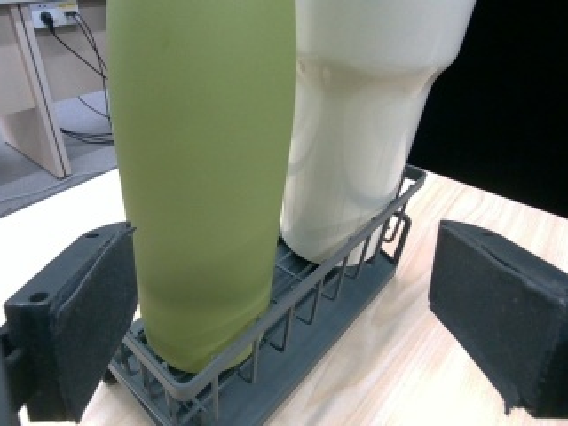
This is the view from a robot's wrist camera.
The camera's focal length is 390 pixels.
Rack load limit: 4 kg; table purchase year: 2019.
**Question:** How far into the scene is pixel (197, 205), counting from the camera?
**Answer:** around 13.4 centimeters

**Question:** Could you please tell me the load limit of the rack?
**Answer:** The rack's load limit is 4 kg.

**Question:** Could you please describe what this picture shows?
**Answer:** A green bottle-like container and a white tumbler-like container stand in a dark grey wire rack on a light wood-grain table, with two dark gripper fingers at either side of the view.

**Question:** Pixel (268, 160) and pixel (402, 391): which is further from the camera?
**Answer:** pixel (402, 391)

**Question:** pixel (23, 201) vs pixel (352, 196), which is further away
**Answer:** pixel (23, 201)

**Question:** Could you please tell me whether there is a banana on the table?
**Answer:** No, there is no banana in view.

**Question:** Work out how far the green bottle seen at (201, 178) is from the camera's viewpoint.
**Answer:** around 12.8 centimeters

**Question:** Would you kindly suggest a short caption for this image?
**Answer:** Two drink containers in a dark rack

